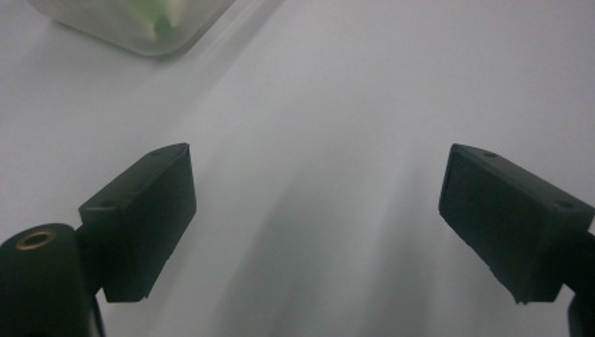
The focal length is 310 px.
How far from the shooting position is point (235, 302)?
114 millimetres

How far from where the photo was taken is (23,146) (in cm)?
16.5

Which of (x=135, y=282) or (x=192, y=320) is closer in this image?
(x=135, y=282)

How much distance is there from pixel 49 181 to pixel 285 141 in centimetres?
12.0

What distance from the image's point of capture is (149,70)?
18.0cm

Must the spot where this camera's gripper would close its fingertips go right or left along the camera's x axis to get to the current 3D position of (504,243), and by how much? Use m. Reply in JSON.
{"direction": "right", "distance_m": 0.039}

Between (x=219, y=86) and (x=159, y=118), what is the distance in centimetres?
3.6

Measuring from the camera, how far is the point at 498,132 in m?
0.133

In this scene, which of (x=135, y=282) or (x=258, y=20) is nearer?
(x=135, y=282)

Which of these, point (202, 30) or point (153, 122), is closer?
point (153, 122)

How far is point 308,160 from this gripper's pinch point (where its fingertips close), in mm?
28

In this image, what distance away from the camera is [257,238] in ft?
0.409

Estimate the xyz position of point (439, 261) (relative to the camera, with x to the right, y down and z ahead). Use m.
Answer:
(0.052, 0.034, 0.112)

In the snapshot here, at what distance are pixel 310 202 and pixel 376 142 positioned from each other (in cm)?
4.1

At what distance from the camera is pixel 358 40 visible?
170mm

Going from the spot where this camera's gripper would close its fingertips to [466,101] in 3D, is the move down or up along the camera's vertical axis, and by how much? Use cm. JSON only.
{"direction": "up", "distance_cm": 3.3}

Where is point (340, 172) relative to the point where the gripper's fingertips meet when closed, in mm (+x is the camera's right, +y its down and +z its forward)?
(9, -1, 22)

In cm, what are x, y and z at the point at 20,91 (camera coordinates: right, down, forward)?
(-17.1, -4.7, 18.6)

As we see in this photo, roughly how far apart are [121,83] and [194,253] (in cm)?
11.8

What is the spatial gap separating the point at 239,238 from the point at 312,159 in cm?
4.7

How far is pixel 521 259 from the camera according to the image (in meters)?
0.067

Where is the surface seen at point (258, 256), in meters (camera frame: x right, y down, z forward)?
(-0.015, 0.035, 0.121)

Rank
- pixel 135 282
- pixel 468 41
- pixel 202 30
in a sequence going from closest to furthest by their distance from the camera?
pixel 135 282, pixel 468 41, pixel 202 30

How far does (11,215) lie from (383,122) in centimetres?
18.2

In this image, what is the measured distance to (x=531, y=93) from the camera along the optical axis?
14.1cm

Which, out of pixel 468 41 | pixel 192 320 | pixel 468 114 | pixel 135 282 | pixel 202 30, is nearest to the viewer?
pixel 135 282

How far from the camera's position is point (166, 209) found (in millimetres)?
84
